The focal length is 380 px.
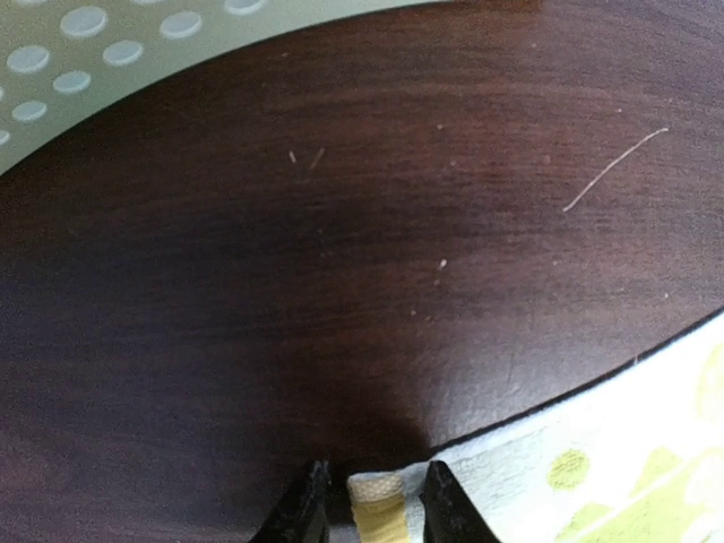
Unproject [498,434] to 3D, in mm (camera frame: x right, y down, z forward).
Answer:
(35, 42, 95)

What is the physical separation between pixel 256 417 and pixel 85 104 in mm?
95

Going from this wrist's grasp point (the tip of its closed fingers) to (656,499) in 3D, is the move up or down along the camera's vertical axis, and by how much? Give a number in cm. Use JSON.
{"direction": "down", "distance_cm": 3.1}

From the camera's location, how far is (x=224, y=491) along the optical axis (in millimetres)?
94

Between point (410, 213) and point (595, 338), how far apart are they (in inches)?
2.53

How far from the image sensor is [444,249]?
0.091 metres

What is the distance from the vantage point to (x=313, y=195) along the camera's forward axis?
89 mm

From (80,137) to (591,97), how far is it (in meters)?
0.150

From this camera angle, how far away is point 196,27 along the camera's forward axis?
6.5cm

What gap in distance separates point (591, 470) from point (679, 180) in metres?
0.098

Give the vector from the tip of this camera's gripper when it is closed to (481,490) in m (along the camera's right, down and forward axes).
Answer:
(0.030, 0.007, 0.002)

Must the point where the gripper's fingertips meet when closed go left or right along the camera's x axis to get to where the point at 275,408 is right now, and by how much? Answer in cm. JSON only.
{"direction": "left", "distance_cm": 2.6}

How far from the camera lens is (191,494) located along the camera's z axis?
0.093 meters

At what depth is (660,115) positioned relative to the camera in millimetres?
92

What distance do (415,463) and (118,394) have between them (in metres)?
0.087

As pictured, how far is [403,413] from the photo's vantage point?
0.094 metres

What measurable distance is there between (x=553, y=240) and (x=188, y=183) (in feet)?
0.314

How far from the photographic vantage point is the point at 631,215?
0.093 meters

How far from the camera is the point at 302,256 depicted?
90mm

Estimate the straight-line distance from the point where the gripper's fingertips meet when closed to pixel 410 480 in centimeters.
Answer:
0.9

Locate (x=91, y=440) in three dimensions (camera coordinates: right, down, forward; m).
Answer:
(-0.088, 0.049, 0.090)

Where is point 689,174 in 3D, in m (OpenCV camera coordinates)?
(0.107, -0.036, 0.094)
